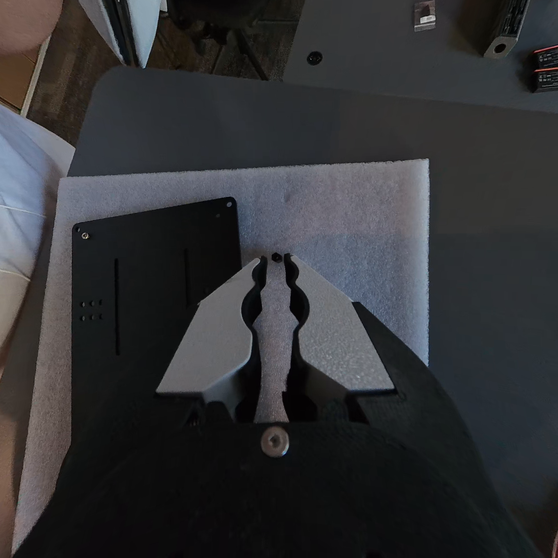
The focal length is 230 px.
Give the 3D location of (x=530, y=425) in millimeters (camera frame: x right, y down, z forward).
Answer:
(137, 80, 128)

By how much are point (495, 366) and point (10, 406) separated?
1.140ft

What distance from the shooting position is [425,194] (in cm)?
14.5

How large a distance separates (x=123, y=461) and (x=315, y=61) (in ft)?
2.429

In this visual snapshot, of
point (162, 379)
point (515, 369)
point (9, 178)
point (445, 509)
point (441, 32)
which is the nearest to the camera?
point (445, 509)

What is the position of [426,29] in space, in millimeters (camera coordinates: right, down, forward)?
(318, -537, 504)

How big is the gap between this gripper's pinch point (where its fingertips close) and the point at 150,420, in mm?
111

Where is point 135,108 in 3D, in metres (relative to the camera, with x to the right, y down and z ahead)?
(-0.117, -0.139, 0.191)

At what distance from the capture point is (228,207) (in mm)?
160

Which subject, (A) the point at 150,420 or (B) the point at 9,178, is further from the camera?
(B) the point at 9,178

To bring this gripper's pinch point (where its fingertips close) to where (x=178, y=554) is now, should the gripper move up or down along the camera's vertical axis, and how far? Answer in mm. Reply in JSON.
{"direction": "down", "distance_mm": 57}

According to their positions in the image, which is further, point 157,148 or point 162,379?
point 157,148

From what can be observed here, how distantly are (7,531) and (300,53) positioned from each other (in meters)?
0.851

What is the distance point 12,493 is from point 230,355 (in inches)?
10.25

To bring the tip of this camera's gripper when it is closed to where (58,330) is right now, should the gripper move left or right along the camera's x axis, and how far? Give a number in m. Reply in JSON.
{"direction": "left", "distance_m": 0.170}

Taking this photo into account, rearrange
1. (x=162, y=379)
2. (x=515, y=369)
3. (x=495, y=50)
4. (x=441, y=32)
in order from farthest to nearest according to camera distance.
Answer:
(x=441, y=32) > (x=495, y=50) > (x=515, y=369) > (x=162, y=379)

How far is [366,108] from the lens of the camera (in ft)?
0.521

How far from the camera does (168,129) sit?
18.5 centimetres

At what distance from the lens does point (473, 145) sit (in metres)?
0.145

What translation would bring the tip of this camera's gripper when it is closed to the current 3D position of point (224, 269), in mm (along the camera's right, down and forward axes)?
(-35, 7, 3)

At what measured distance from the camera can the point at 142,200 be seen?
0.181 m

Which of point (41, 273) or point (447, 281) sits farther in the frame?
point (41, 273)

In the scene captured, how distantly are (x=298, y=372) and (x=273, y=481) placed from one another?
0.030m

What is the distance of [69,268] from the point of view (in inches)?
7.33

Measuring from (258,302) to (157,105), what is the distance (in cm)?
19.3

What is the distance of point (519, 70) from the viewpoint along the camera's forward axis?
46.7 centimetres

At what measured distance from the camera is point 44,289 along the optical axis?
19.3 centimetres
